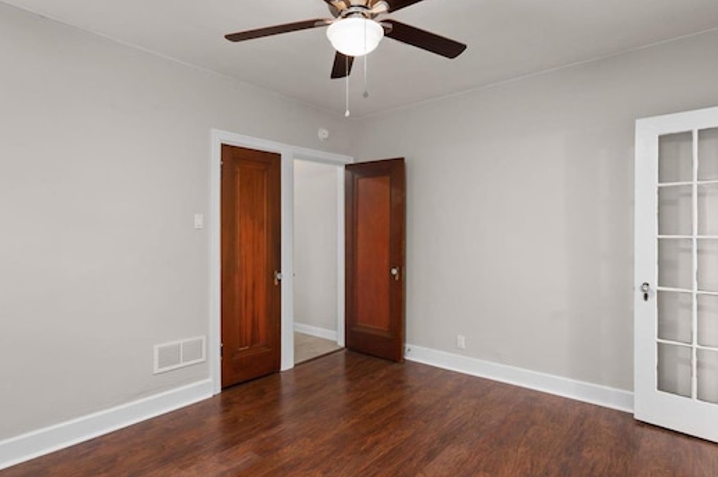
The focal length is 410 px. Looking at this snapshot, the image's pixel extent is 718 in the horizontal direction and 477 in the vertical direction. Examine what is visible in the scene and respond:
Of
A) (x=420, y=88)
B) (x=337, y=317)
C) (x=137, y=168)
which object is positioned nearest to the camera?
(x=137, y=168)

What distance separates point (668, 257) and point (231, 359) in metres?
3.55

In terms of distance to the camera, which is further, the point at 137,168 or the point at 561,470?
the point at 137,168

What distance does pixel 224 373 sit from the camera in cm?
356

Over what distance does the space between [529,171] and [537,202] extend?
0.29 meters

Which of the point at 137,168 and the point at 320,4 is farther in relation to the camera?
the point at 137,168

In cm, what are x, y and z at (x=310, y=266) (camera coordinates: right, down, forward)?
(-66, 38, 553)

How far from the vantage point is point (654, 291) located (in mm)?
2938

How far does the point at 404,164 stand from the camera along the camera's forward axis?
430 cm

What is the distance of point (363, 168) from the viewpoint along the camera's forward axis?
461 centimetres

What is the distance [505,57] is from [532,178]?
42.3 inches

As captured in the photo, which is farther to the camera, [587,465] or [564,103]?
[564,103]

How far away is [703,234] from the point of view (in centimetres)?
281

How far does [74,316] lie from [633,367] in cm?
402

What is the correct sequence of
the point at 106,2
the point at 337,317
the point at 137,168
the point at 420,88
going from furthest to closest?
the point at 337,317 > the point at 420,88 > the point at 137,168 > the point at 106,2

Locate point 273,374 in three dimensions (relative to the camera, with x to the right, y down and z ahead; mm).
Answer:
(-837, 1326, 3957)

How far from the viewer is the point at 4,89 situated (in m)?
2.38

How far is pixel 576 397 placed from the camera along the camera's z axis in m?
3.41

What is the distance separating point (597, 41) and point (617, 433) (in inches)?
110

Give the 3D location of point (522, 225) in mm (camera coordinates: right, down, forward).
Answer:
(1485, -117, 3716)

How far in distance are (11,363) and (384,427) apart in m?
2.42

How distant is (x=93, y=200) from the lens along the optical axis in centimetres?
277

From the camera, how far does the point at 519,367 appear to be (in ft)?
12.2
